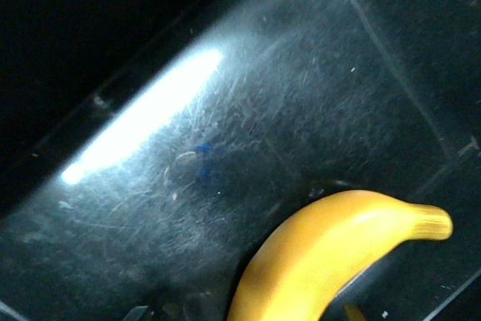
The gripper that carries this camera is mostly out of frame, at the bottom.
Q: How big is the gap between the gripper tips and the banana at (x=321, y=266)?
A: Around 51 millimetres, I'd say.
